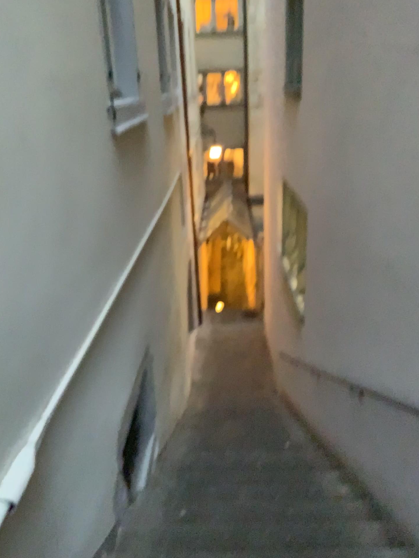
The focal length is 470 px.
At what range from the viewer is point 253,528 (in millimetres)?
2832

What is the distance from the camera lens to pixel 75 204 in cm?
223

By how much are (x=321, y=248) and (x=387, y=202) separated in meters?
1.80

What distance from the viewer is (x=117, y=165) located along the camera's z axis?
320cm

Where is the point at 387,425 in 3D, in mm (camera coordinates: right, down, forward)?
(1032, 854, 2719)

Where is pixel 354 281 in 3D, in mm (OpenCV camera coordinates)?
(1008, 15, 3245)

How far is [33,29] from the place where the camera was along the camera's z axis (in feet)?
5.77

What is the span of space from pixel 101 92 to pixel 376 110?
166cm

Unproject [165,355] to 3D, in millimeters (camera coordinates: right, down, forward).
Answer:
(-456, 795, 4830)

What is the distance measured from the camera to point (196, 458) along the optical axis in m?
4.39

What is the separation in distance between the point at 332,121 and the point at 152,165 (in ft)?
5.60

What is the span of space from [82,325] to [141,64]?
3083mm

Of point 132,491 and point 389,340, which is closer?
point 389,340

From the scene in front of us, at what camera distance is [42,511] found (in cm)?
178

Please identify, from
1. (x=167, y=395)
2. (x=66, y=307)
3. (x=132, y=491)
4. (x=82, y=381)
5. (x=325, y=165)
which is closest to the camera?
(x=66, y=307)

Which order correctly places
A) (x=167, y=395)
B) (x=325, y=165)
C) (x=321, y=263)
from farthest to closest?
(x=167, y=395) > (x=321, y=263) > (x=325, y=165)

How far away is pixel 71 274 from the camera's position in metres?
2.15

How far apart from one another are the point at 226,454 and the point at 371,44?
3636 mm

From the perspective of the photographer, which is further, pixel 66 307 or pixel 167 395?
pixel 167 395

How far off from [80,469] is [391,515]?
1.77 m

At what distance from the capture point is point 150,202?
425 cm

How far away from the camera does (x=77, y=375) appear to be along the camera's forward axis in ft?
7.30
